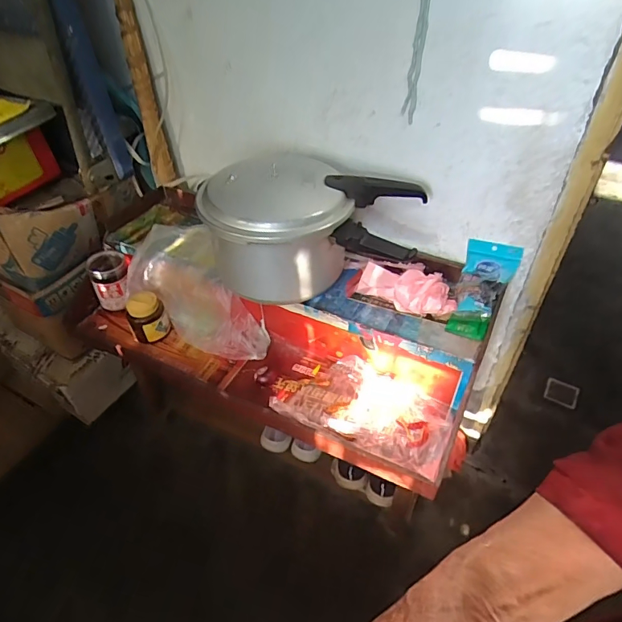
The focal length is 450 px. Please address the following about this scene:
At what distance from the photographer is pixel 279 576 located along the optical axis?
114.3 cm

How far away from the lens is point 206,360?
96.5 centimetres

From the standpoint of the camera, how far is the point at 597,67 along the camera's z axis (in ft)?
2.022

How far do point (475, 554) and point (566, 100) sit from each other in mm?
659

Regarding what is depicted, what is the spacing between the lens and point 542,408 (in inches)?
54.23

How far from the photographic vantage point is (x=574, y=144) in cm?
68.2

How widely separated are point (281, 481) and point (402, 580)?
1.289 ft

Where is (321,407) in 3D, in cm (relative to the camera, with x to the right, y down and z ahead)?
(2.1, 18.6, 86.3)

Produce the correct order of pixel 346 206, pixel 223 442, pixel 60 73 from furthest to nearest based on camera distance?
1. pixel 223 442
2. pixel 60 73
3. pixel 346 206

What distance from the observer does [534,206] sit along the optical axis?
2.533ft

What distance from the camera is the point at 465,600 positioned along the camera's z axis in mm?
230

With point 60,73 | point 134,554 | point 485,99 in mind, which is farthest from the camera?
point 134,554

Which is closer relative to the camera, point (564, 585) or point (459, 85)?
point (564, 585)

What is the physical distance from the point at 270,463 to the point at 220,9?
107.4 centimetres

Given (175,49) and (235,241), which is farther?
(175,49)

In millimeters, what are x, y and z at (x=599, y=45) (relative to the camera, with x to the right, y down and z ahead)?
(387, -357, 605)

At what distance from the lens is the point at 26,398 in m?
1.395

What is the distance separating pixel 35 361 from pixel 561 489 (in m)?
1.360

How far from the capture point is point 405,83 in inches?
30.33

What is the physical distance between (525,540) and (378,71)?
0.718 meters

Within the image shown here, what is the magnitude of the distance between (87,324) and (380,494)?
826mm

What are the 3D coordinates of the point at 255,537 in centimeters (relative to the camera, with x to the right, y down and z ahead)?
(-14.7, 59.4, 118.1)

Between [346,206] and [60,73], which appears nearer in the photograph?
[346,206]
